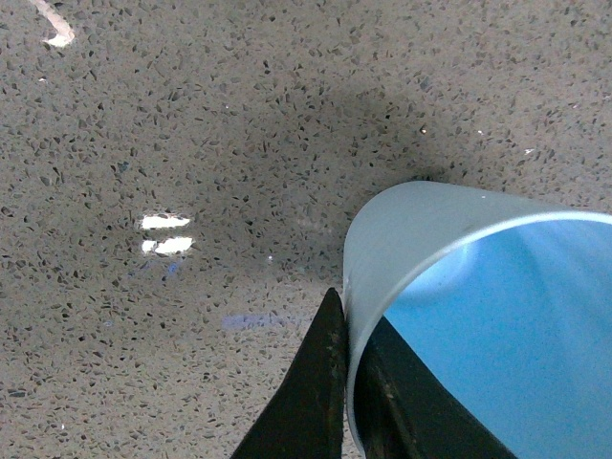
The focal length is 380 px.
The surface at 409,23 vs the surface at 216,395: is the first one farther from the camera?
A) No
B) Yes
A) No
Give me the range from the camera to the surface at 98,430.
A) 16.0 cm
B) 23.4 cm
A) 16.0 cm
The surface at 405,86 is how far from the surface at 409,23?
A) 1.1 cm
B) 2.2 cm
B) 2.2 cm
please estimate depth for the surface at 405,86
A) 14.7 cm
B) 6.8 cm
A) 14.7 cm
camera to the surface at 402,177 distance pls
A) 36.5 cm
B) 23.8 cm
C) 56.0 cm
D) 15.5 cm
D) 15.5 cm
Is the surface at 173,158 in excess of 7 cm from the lens?
A) Yes
B) No
A) Yes
Say the depth of the surface at 14,224.
A) 13.4 cm
B) 6.9 cm
A) 13.4 cm
Can you measure the surface at 173,158 to the surface at 98,430?
A) 6.2 cm
B) 3.3 cm
C) 11.9 cm
D) 22.8 cm
C) 11.9 cm
